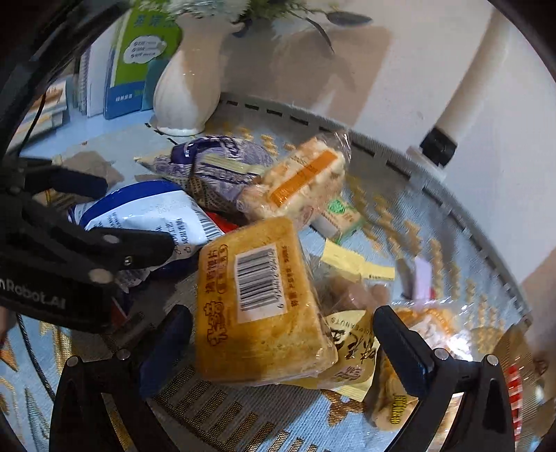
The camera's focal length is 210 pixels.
the barcode near (257, 303)/the black clamp near (438, 143) farther from lens	the black clamp
the peanut packet near (351, 362)/the point at (146, 158) farther from lens	the point at (146, 158)
the point at (350, 274)/the point at (444, 201) farther from lens	the point at (444, 201)
